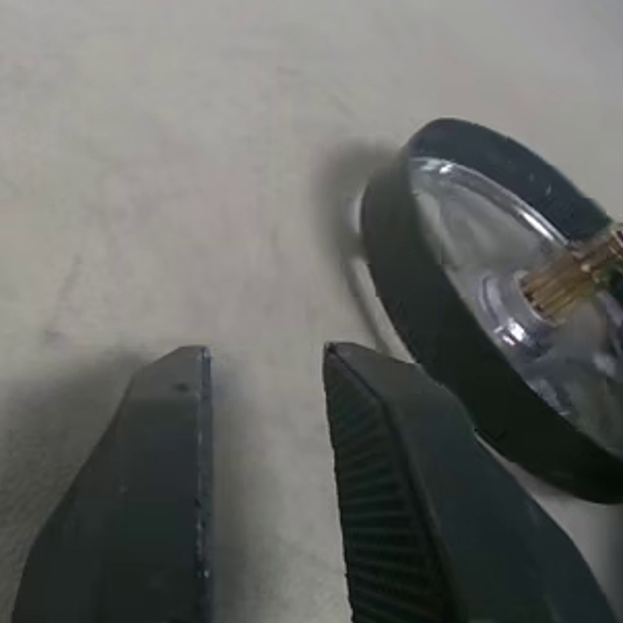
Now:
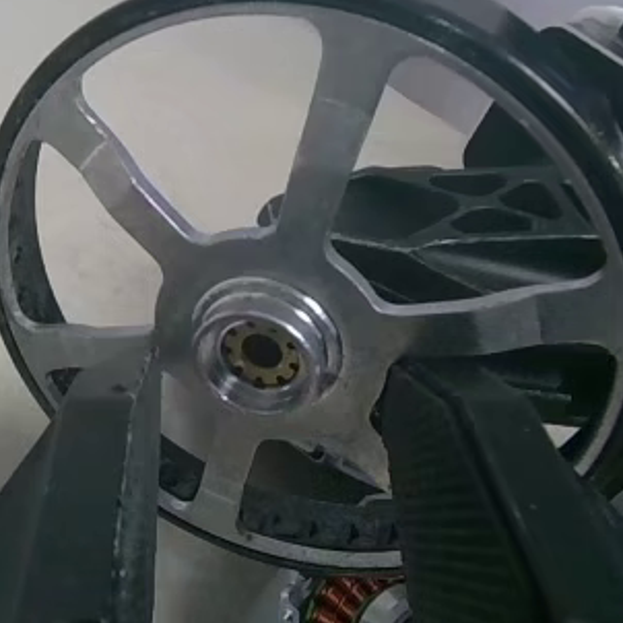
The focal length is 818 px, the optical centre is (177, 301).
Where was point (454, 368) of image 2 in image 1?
on the gripper
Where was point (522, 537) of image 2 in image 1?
on the gripper
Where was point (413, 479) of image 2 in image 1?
on the gripper
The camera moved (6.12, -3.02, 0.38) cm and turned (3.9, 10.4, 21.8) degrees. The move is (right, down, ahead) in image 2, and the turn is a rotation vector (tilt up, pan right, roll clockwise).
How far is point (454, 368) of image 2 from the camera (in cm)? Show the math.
In image 1: it moves with the camera, so can't triangulate
Estimated depth ≈ 8.9 cm
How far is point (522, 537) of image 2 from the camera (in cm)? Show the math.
In image 1: it moves with the camera, so can't triangulate
Estimated depth ≈ 6.4 cm
